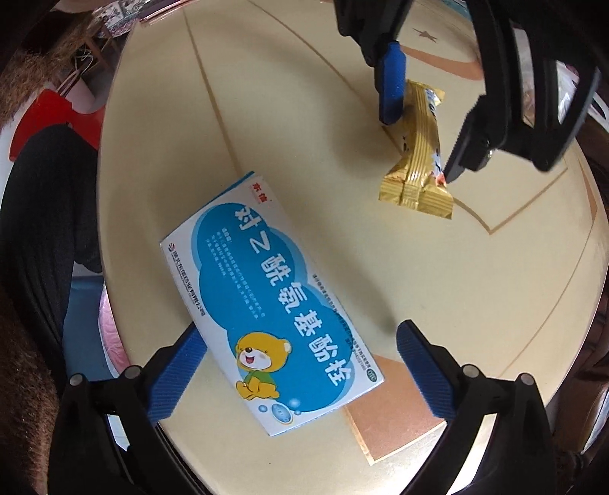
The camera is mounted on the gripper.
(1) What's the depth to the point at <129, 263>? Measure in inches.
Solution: 4.8 inches
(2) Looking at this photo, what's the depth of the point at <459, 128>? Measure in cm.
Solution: 14.1 centimetres
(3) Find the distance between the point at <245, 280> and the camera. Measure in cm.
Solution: 9.6 centimetres
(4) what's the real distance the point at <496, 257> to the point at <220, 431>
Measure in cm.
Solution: 21.5 centimetres
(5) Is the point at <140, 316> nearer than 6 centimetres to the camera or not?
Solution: no
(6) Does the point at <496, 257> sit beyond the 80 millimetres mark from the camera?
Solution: yes
